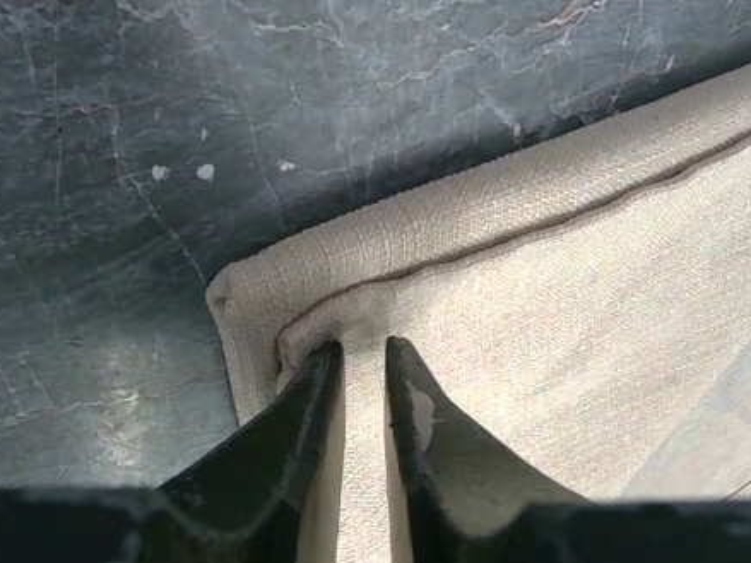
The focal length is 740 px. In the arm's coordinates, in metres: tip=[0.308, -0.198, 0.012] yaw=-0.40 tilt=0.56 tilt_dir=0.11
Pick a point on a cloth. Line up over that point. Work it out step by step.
Cloth: at (626, 281)
Going straight down, the gripper lands at: (347, 339)
Offset right in the picture ≈ 0.076 m
Offset up in the picture ≈ -0.009 m (measured parallel to the ground, though from here the point appears above the landing spot)
Picture right, in the arm's axes = (cos(yaw), sin(yaw)) = (cos(-0.40), sin(-0.40)) = (0.921, -0.389)
Picture up, in the arm's axes = (-sin(yaw), cos(yaw)) = (0.389, 0.921)
Move = offset right · picture right + offset up · picture up = 0.076 · (0.921, -0.389) + (-0.009) · (0.389, 0.921) = (0.066, -0.038) m
Goal = tip + move = (0.308, -0.198) + (0.066, -0.038) = (0.374, -0.236) m
Length of the move = √(0.066² + (-0.038)²) = 0.076 m
Lined up to begin with (within 0.02 m)? 0.076 ≥ 0.02, so no
